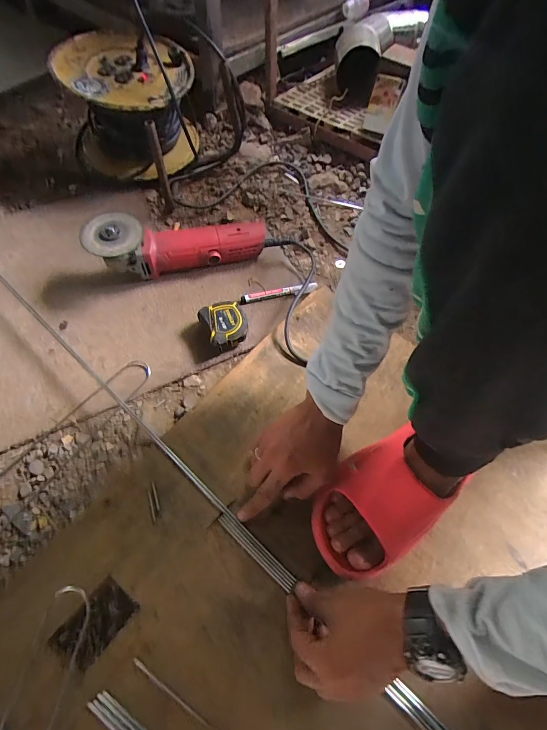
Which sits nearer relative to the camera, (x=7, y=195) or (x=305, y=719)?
(x=305, y=719)

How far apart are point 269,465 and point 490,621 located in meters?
0.233

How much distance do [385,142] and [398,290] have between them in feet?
0.430

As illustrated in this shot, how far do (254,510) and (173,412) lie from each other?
0.211 metres

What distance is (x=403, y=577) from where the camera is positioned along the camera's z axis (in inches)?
16.73

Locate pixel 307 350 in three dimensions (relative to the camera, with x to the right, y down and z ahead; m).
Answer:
(0.053, -0.023, 0.578)

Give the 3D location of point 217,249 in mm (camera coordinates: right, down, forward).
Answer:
(-97, -200, 632)

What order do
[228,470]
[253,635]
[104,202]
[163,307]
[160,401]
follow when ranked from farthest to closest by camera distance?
[104,202] > [163,307] > [160,401] > [228,470] > [253,635]

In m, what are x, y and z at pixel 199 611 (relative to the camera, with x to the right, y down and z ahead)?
(-0.078, 0.259, 0.379)

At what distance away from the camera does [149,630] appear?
0.361 metres

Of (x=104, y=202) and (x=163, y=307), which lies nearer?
(x=163, y=307)

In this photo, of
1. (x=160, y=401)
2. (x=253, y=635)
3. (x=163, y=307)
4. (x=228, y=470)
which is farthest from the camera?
(x=163, y=307)

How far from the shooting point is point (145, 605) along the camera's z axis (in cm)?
37.3

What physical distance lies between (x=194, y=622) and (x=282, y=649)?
95 mm

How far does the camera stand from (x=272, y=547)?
0.422 meters

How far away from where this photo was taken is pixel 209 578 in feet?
1.303

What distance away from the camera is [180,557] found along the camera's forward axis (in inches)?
15.92

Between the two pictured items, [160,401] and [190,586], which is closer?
[190,586]

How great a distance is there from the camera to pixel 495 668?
26.0cm

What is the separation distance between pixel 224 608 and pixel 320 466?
0.595 feet

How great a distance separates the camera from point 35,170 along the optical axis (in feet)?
2.195

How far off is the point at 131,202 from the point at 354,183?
1.530 ft

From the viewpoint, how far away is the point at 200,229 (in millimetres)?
609
